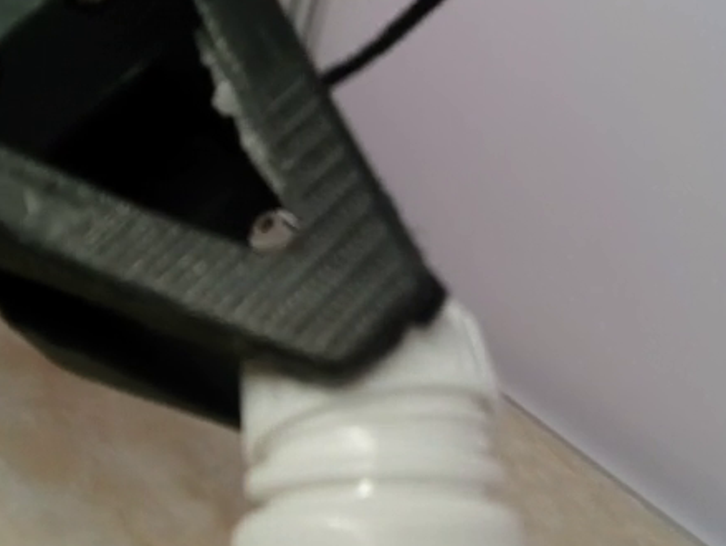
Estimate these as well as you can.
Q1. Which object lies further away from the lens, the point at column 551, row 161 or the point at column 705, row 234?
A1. I'd go with the point at column 551, row 161.

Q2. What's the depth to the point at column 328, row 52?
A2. It's about 88.0 cm away.

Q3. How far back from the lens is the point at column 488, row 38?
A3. It's 72.2 cm away.

